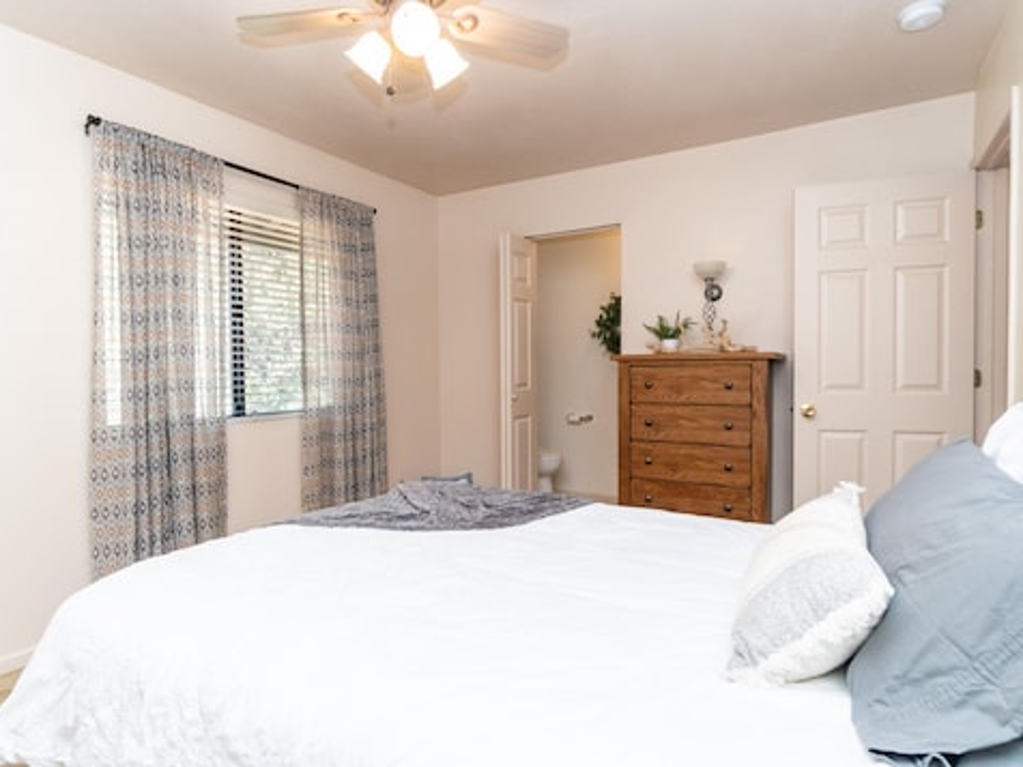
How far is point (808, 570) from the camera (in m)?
0.988
